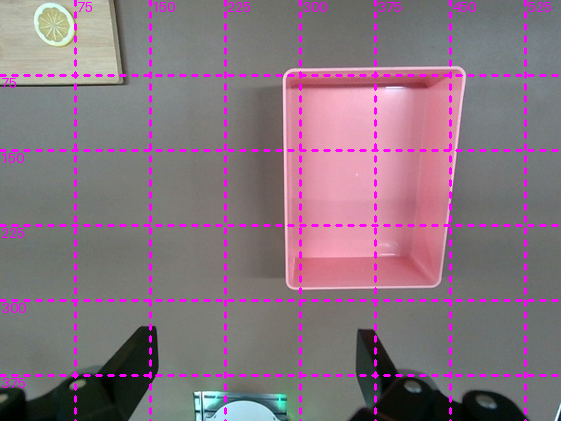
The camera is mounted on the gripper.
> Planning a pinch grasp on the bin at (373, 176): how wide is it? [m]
0.258
